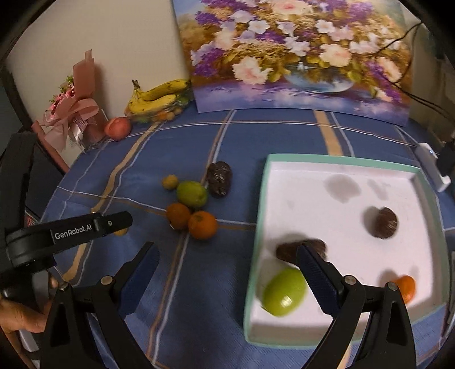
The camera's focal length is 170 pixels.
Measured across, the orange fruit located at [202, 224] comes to 3.5cm.
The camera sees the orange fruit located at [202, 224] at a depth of 19.7cm.
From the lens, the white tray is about 20.6cm away.
